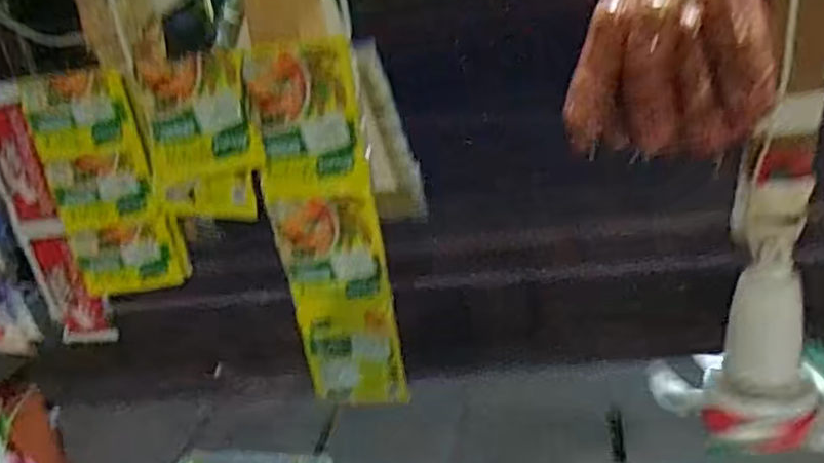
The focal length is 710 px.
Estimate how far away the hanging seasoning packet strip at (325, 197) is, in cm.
60.3
